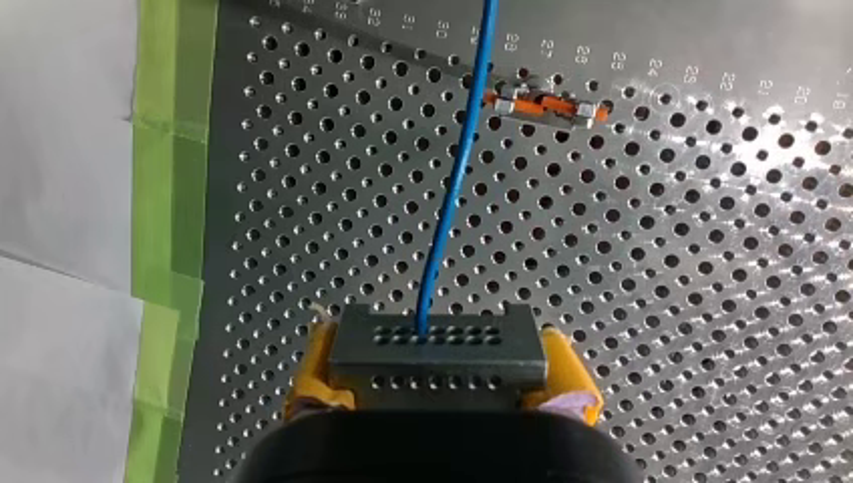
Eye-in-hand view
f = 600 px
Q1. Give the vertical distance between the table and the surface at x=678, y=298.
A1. 0.0 centimetres

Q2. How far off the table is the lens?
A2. 36.6 centimetres

